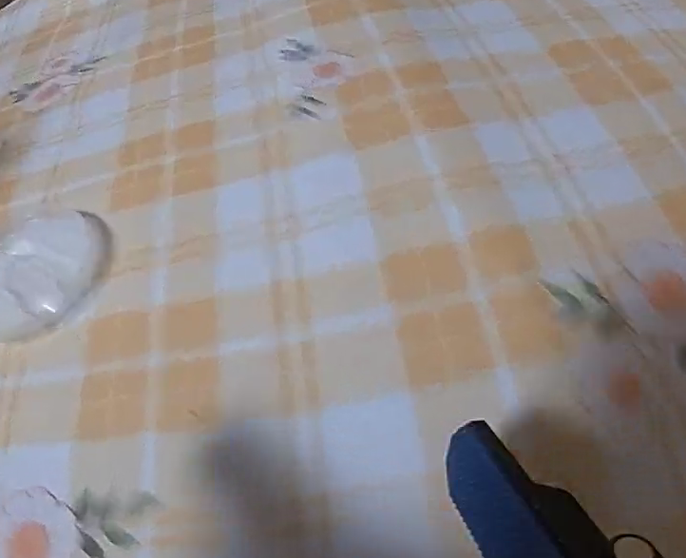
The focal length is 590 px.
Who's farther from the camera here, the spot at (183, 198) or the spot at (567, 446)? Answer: The spot at (183, 198).
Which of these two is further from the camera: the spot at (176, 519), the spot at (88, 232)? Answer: The spot at (88, 232).
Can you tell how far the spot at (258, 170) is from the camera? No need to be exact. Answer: Roughly 0.23 m.
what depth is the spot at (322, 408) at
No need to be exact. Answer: Roughly 0.16 m.
